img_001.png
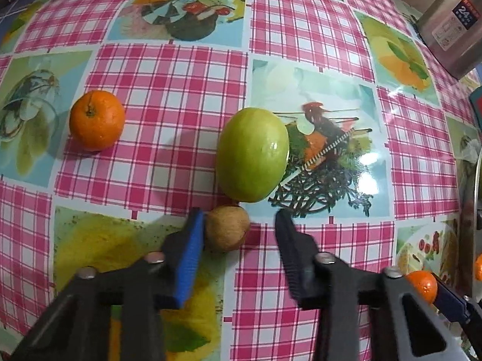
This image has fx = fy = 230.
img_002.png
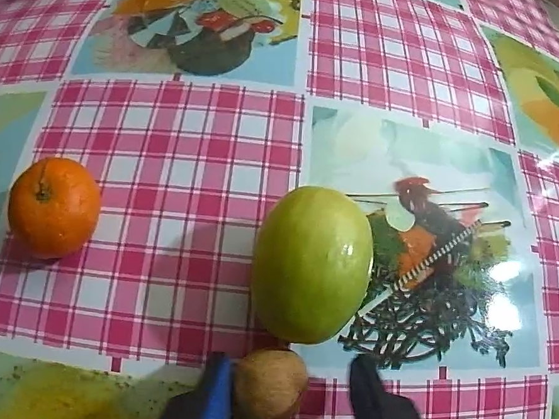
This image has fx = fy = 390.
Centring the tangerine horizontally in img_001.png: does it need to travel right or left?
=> Right.
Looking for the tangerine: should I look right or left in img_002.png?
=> Left.
